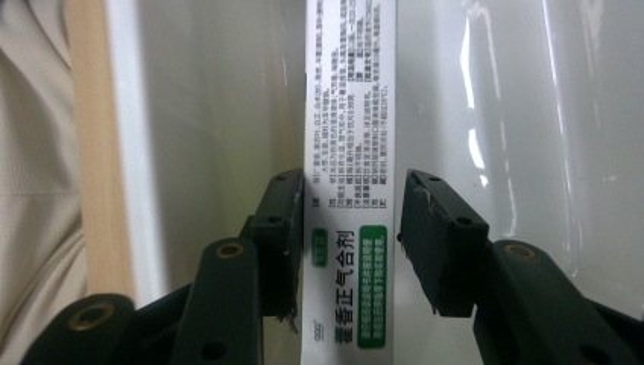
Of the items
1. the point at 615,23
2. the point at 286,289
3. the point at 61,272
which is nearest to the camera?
the point at 286,289

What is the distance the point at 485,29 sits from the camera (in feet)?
0.606

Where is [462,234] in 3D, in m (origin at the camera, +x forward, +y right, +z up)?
(0.072, 0.031, -0.011)

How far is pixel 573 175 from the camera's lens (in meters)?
0.179

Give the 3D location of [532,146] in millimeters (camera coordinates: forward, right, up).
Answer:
(182, 117, 20)

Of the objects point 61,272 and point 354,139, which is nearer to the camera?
point 354,139

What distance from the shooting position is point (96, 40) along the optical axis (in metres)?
0.214

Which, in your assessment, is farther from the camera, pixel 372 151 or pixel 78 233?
pixel 78 233

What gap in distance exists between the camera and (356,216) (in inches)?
3.44

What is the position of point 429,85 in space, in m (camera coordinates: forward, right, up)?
(0.188, 0.062, 0.056)

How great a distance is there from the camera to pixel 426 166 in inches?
7.39

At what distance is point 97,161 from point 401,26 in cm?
20.7

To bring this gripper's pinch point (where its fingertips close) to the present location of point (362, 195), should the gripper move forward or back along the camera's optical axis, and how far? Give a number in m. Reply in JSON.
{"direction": "back", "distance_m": 0.025}

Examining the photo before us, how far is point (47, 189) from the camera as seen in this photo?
248 mm

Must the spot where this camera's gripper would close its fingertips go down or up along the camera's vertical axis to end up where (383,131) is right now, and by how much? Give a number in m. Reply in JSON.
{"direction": "up", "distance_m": 0.022}

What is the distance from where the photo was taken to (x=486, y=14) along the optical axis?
0.606 feet

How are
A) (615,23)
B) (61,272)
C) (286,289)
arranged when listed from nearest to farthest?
(286,289), (615,23), (61,272)

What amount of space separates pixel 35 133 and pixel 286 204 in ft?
0.906

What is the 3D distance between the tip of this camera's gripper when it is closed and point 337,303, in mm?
35

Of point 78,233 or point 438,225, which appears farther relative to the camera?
point 78,233

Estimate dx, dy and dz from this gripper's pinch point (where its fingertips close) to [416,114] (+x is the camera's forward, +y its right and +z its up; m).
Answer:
(0.076, 0.046, 0.047)

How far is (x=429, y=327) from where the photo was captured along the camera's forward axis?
0.190m

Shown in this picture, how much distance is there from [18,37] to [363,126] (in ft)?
1.065

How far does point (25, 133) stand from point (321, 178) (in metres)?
0.277

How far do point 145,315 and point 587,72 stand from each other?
0.230m

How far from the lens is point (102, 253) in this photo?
0.692 feet
